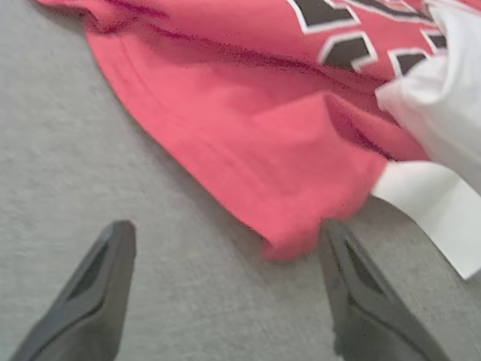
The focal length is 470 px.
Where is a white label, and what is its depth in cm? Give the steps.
Pixel: (443, 214)
Endpoints: (423, 231), (467, 183)
Size in pixels = √((467 − 423)² + (231 − 183)²) = 65 px
Actual size ≈ 2.5 cm
Distance = focal length × actual size / size in pixels = 470 × 2.5 / 65 = 18.1 cm
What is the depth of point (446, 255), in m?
0.186
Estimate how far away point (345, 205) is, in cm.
16.8
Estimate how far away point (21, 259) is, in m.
0.148
